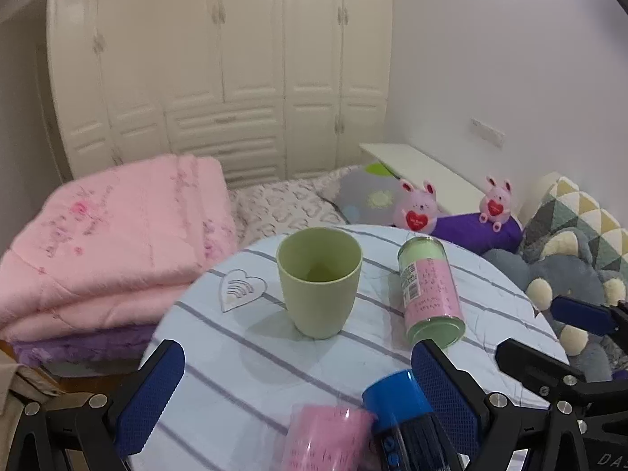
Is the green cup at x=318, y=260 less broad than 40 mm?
No.
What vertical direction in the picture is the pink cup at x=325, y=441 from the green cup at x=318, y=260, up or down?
down
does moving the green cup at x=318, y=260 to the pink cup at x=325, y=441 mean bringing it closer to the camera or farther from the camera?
closer
